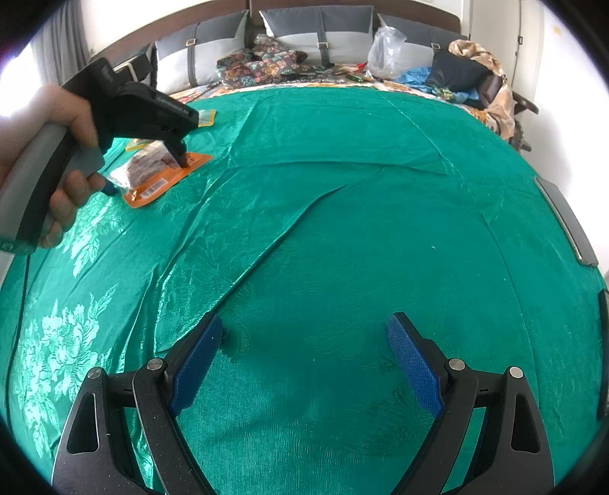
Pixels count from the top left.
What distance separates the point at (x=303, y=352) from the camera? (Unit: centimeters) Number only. 10.7
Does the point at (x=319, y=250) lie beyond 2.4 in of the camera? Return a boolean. true
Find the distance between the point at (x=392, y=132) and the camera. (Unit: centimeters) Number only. 25.4
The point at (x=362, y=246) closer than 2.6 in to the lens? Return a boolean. false
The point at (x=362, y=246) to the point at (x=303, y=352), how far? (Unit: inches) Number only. 2.9
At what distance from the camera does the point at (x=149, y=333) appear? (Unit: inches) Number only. 4.4
